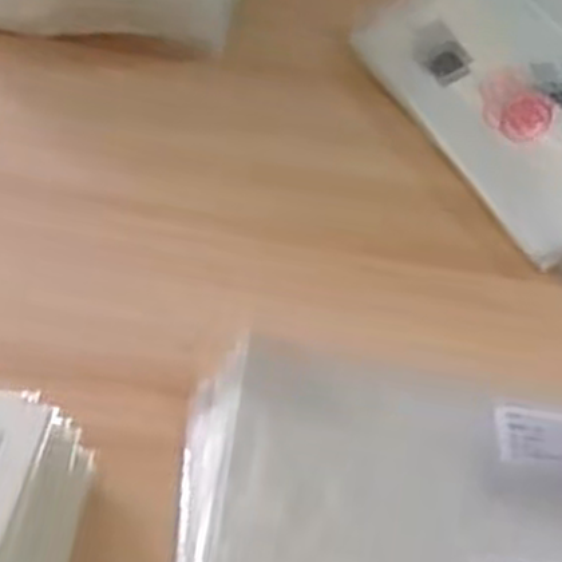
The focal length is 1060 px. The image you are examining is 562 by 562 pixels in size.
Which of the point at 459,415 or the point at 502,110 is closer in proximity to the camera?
the point at 459,415

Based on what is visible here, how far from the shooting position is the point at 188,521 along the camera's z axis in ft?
1.97

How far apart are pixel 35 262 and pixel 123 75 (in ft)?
0.67

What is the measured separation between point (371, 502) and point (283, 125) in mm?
355

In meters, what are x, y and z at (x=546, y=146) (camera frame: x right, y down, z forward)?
(0.195, -0.100, 0.786)

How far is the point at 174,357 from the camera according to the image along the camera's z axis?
713 millimetres

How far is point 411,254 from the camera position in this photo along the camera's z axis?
779 mm

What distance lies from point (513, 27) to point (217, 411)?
0.45 m

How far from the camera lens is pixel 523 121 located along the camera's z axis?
813 millimetres

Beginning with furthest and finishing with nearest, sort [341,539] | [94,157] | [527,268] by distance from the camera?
1. [94,157]
2. [527,268]
3. [341,539]

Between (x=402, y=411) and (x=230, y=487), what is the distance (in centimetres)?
11.0

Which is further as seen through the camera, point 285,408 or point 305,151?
point 305,151

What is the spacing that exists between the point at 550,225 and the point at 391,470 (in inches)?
9.33

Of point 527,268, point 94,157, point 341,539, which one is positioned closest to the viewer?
point 341,539

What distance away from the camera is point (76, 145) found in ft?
2.73

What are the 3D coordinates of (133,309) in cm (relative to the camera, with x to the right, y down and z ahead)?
(-10.3, 1.9, 74.5)

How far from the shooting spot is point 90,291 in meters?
0.75

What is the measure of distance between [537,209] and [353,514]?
278 mm

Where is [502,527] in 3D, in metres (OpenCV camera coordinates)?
(0.119, 0.132, 0.598)

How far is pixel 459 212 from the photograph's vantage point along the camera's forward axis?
783 millimetres

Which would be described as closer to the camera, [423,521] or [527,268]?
[423,521]

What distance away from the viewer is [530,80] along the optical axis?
844 millimetres

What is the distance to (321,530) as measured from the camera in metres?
0.59
